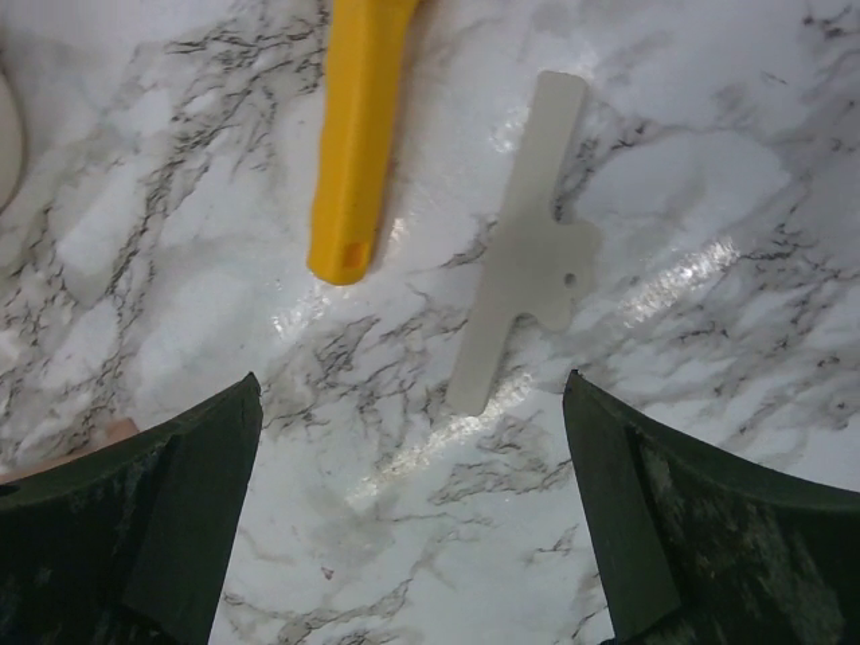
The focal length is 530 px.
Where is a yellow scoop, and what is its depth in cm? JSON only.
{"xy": [368, 27], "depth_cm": 18.5}
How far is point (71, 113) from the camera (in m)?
0.255
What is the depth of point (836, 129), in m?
0.199
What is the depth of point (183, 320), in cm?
27.3
